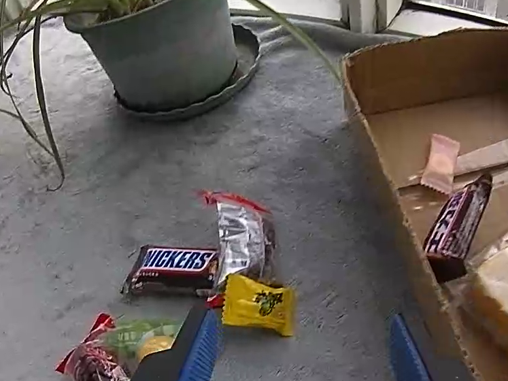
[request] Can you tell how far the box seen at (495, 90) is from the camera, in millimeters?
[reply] approximately 327 millimeters
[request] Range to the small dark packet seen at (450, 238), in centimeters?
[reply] approximately 22.1 centimeters
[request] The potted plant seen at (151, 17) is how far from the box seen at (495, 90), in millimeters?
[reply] approximately 287 millimeters
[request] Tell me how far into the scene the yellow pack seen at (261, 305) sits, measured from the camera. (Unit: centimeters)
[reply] approximately 22.8 centimeters
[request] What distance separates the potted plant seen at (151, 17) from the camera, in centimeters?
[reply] approximately 27.2 centimeters
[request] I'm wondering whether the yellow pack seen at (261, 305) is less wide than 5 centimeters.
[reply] yep
